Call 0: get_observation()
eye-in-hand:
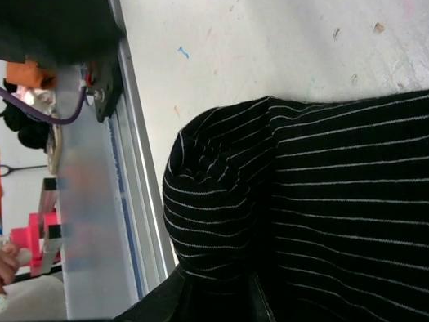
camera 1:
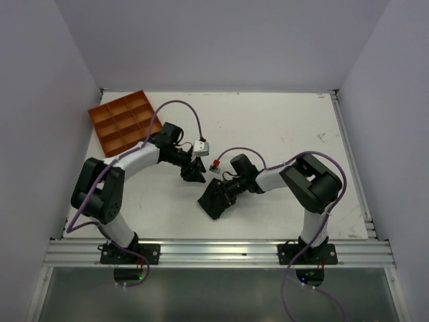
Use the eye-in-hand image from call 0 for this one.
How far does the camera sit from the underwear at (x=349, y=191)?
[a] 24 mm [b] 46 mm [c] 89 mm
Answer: [c]
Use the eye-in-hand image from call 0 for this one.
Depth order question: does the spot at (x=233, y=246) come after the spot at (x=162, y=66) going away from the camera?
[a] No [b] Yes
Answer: [a]
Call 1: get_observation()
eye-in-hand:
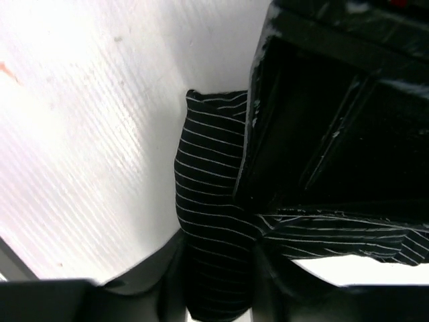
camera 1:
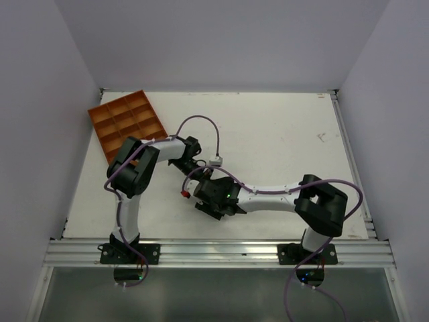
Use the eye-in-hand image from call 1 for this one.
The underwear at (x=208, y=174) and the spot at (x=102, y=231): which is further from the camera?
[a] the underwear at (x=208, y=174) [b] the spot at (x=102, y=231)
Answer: [b]
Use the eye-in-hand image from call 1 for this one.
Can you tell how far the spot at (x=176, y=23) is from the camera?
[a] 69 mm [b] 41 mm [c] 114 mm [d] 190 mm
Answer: [c]
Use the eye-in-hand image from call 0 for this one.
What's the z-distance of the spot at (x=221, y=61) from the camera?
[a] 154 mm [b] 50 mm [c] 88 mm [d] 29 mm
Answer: [a]
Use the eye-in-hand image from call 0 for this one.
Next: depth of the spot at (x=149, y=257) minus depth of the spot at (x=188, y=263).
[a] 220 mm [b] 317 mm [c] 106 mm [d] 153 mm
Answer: [d]
